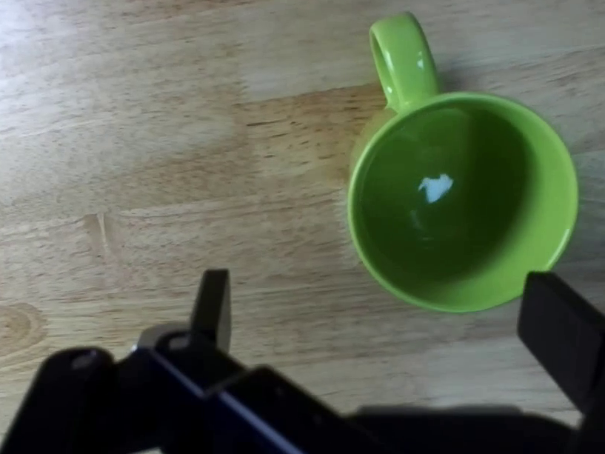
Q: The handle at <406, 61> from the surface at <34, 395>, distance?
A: Close to 17cm.
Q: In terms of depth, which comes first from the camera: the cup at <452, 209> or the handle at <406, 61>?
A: Looks like the handle.
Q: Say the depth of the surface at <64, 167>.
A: 32cm from the camera.
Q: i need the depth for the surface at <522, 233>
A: It's roughly 25cm from the lens.
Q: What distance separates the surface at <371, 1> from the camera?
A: 28cm.
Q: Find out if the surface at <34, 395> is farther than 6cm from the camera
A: Yes.
